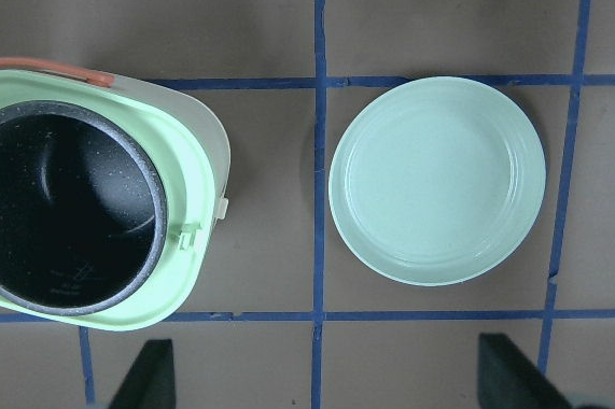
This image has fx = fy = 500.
How far sideways must you move the gripper to be aligned with the mint-green plate at (437, 179) in centimeters? Roughly is fine.
Answer:
Right 13 centimetres.
tcp to the mint-green plate at (437, 179) along the approach axis, how far
Answer in centimeters. Roughly is fine.
Answer:
Roughly 32 centimetres.
